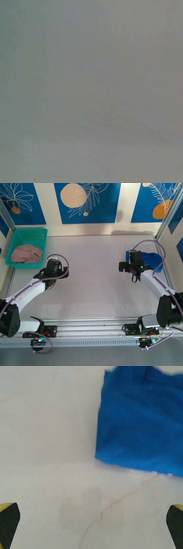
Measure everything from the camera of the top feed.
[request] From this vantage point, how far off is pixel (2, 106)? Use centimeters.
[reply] Approximately 24.4 cm.
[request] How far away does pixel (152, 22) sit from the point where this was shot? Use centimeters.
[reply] Approximately 25.2 cm.
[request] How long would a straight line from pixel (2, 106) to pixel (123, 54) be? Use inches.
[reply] Approximately 3.3 in.
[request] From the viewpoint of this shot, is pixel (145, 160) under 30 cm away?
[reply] Yes.
